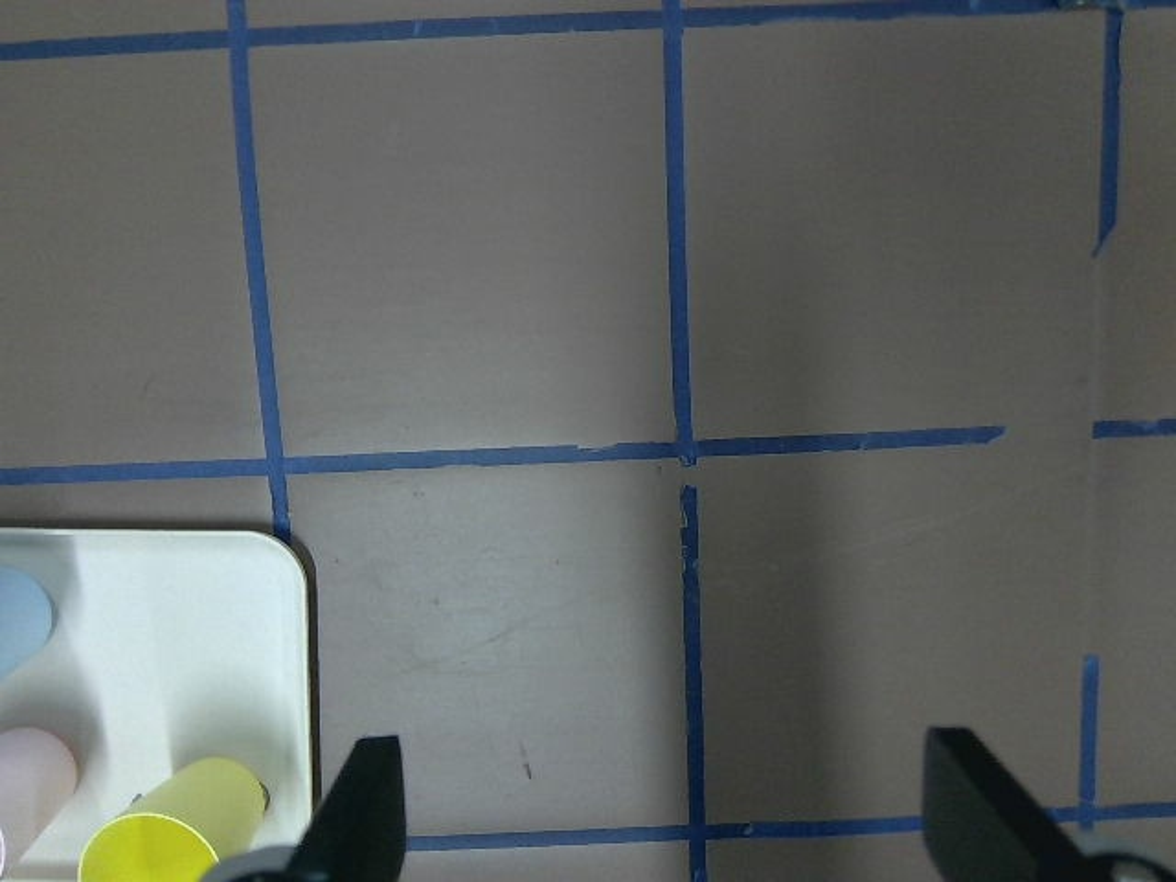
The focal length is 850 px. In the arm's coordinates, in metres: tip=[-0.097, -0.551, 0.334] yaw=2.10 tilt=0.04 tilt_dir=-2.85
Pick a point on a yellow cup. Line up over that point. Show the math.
Yellow cup: at (197, 818)
Going straight down, the gripper lands at: (614, 496)
Offset right in the image ≈ -0.223 m
Offset up in the image ≈ -0.158 m
Image right, in the arm's axes = (cos(yaw), sin(yaw)) = (cos(2.10), sin(2.10)) = (-0.505, 0.863)
Image up, in the arm's axes = (-sin(yaw), cos(yaw)) = (-0.863, -0.505)
Move = offset right × image right + offset up × image up = -0.223 × (-0.505, 0.863) + (-0.158) × (-0.863, -0.505) = (0.249, -0.113) m
Target = tip + move = (-0.097, -0.551) + (0.249, -0.113) = (0.152, -0.664) m
Length of the move = √(0.249² + (-0.113)²) = 0.273 m
Lined up already (within 0.02 m)? 0.273 ≥ 0.02, so no
